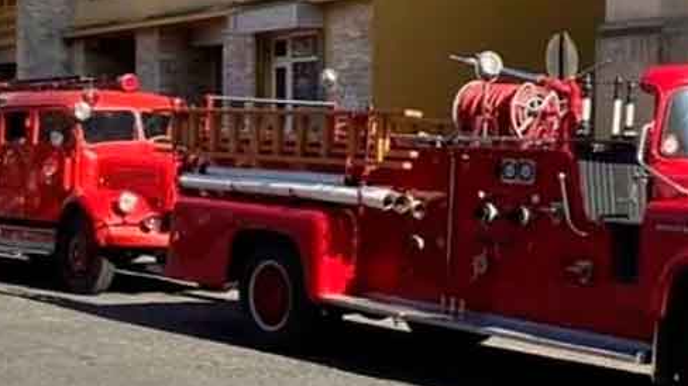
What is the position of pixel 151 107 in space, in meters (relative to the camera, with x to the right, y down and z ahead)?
(-2.13, -0.94, 17.17)

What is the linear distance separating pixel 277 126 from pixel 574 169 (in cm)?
337

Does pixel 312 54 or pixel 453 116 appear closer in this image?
pixel 453 116

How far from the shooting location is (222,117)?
42.6 ft

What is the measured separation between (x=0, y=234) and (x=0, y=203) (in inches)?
14.6

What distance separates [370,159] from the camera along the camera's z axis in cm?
1134

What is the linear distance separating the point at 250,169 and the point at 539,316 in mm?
3512

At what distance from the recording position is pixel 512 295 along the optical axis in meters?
10.1

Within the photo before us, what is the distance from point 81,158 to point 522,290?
7.74 m

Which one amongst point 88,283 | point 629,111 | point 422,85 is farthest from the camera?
point 422,85

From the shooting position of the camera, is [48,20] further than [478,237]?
Yes

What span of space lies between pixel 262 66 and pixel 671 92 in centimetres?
1866

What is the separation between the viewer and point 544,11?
26.8 m

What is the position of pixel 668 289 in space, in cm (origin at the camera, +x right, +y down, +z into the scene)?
(181, 54, 870)

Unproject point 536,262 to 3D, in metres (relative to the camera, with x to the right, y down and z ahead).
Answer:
(1.22, 0.44, 9.85)

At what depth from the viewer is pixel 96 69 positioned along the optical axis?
33.3 meters

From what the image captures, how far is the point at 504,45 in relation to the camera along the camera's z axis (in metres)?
26.5

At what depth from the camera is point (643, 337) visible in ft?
29.8

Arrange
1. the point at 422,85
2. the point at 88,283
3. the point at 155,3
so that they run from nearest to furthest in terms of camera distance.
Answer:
the point at 88,283
the point at 422,85
the point at 155,3

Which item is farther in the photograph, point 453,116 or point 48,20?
point 48,20

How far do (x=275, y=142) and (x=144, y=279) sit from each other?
241 inches

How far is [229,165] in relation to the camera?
42.2 feet

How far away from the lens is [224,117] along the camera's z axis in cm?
1296
